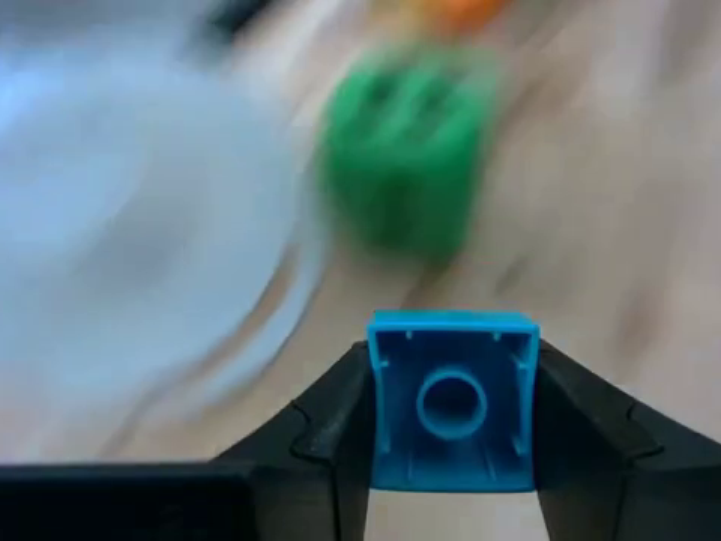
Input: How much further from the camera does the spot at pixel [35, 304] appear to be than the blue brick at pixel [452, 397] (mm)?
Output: 193 millimeters
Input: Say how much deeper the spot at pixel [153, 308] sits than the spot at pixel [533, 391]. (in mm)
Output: 188 millimeters
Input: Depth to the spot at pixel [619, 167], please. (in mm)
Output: 290 millimeters
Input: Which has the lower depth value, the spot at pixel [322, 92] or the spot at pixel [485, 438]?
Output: the spot at pixel [485, 438]
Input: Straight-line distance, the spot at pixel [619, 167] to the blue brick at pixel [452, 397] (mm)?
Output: 262 millimeters
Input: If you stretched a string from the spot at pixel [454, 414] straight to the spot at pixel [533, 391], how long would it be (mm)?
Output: 15 millimeters
